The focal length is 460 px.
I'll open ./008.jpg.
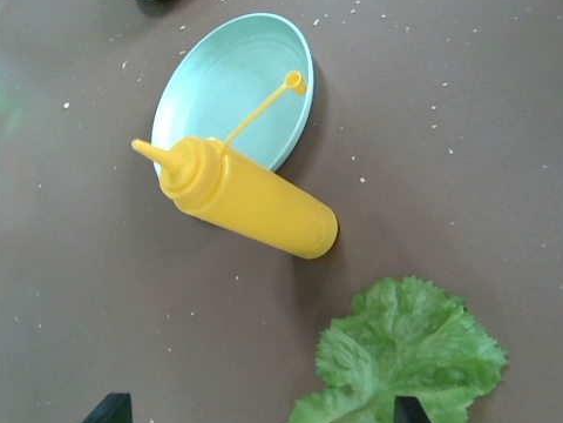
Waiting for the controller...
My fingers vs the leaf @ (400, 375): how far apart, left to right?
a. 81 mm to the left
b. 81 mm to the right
b
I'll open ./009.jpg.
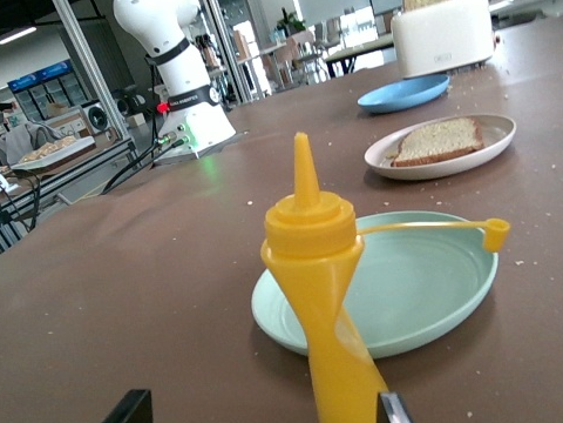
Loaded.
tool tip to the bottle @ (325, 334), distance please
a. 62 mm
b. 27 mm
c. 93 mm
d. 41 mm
d
